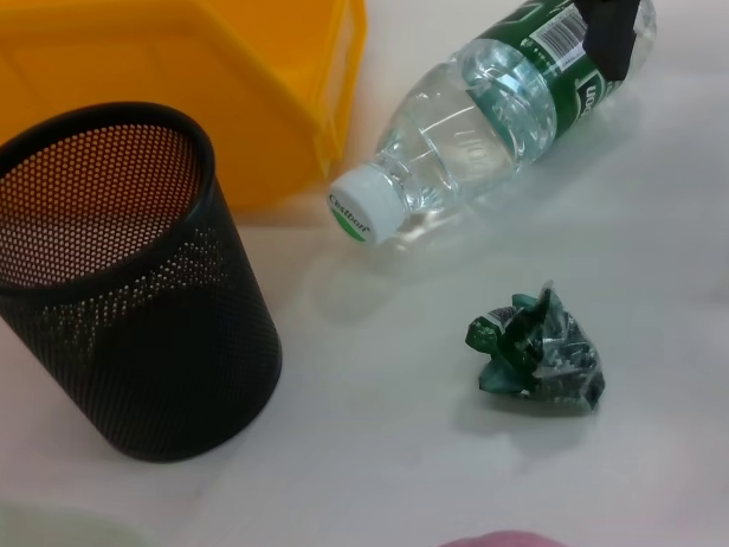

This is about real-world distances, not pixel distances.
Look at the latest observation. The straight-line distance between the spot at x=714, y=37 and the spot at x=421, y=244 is 20.4cm.
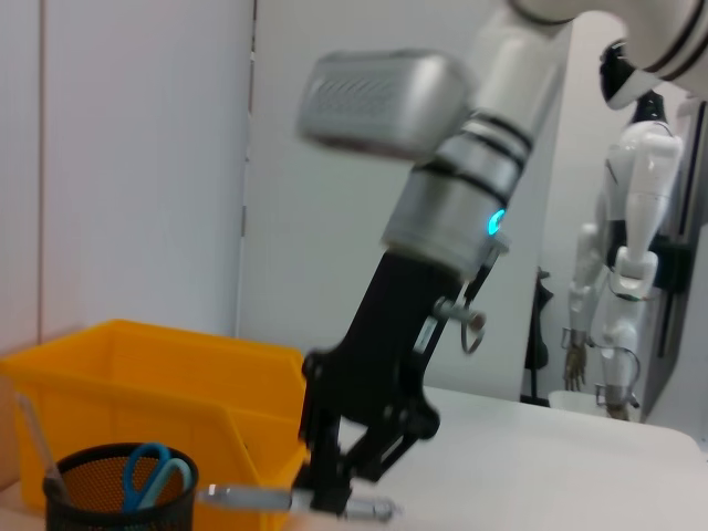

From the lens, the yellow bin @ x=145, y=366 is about 60.3cm away.
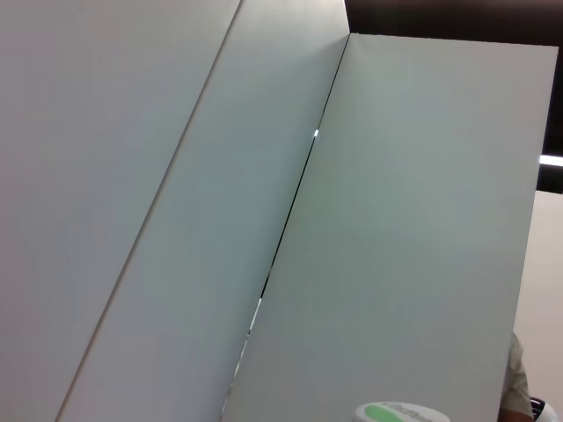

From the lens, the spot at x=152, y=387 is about 64.4cm away.
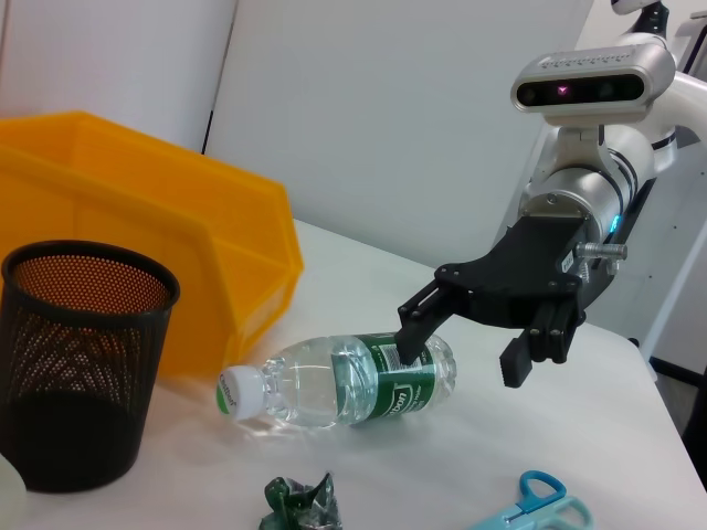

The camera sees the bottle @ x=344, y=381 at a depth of 42.6cm.
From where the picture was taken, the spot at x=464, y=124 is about 80.6cm away.
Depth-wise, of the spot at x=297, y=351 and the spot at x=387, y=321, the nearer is the spot at x=297, y=351.
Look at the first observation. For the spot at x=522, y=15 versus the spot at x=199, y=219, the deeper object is the spot at x=522, y=15.
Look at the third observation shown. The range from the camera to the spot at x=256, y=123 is 75.5cm.
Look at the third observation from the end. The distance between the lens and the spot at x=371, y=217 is 88.1cm.
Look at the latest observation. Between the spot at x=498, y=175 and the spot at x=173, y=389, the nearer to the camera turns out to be the spot at x=173, y=389.
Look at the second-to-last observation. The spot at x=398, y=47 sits 102.6cm from the camera.
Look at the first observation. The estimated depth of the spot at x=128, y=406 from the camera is 24.0cm.
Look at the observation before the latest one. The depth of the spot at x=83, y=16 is 43.1cm.
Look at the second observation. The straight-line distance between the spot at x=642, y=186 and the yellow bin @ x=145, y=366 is 170.0cm.
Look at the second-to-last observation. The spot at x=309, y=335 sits 85.8cm from the camera.
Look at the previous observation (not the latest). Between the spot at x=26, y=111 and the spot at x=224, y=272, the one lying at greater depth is the spot at x=224, y=272.
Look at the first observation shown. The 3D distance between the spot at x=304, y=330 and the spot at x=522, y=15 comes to 16.7cm.
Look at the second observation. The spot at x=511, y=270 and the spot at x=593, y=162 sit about 185.4cm from each other.
